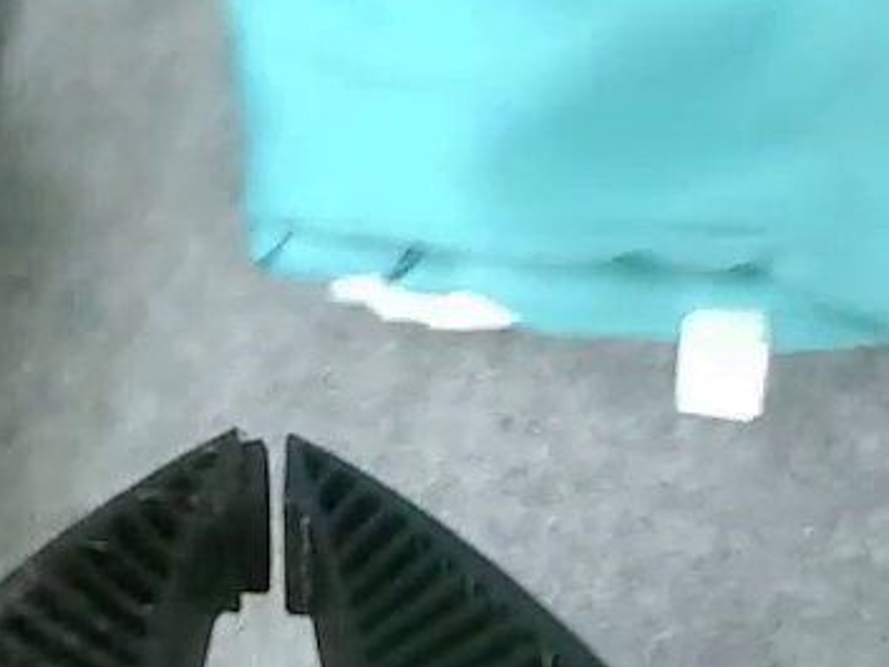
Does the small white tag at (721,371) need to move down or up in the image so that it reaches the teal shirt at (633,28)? up
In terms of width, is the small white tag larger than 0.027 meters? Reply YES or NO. NO
